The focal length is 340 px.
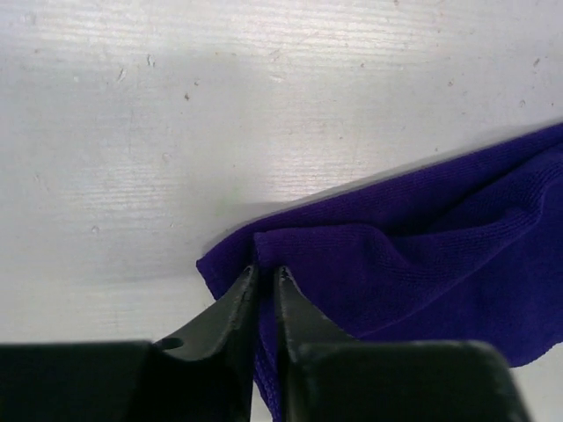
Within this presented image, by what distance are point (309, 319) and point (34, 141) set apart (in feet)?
0.428

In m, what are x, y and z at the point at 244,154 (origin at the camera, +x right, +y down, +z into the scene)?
(-0.019, -0.027, 0.153)

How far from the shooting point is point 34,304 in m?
0.162

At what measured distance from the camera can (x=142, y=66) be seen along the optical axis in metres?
0.134

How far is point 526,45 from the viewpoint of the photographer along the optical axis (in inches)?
6.20

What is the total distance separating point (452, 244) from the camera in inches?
6.43

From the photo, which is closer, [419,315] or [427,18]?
[427,18]

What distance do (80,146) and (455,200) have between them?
17.5 centimetres

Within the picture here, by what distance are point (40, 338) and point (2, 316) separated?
2.0 cm

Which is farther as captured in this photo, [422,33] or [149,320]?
[149,320]

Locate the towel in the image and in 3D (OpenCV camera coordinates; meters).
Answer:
(422, 265), at (0.065, 0.025, 0.165)

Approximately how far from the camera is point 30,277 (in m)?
0.157

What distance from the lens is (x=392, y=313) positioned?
0.168 meters

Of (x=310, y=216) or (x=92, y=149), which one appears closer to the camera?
(x=92, y=149)

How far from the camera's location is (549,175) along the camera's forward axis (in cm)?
16.3

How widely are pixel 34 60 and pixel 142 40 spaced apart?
0.040 metres

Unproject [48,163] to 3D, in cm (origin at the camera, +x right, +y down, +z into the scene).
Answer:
(-9.9, -2.1, 14.0)

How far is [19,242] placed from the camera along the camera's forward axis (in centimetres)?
15.0
